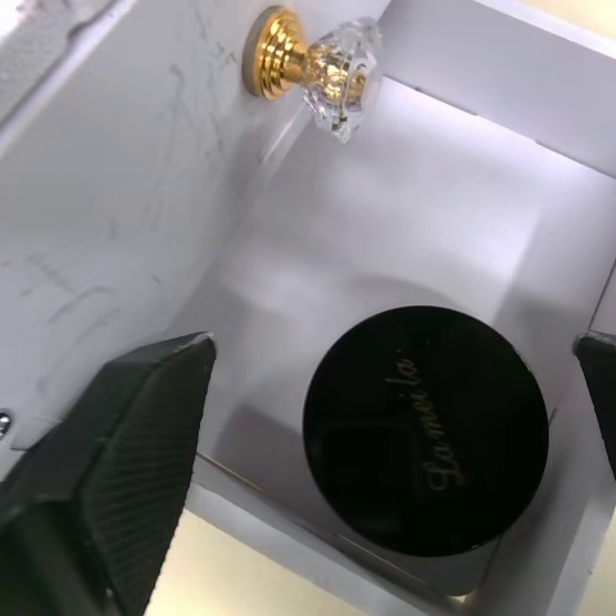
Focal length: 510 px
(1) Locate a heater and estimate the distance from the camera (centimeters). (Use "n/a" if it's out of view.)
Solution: n/a
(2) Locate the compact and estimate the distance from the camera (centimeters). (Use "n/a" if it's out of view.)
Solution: column 424, row 429, 9 centimeters
